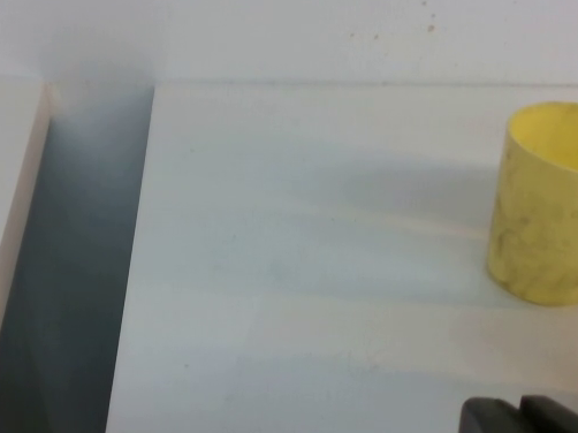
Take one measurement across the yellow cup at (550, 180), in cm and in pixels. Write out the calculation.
True size ≈ 10.5 cm
Edge pixels: (550, 103), (550, 305)
Apparent size = 305 - 103 = 202 px
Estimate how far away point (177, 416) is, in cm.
30.9
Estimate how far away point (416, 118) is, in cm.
54.1
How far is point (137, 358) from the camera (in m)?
0.336
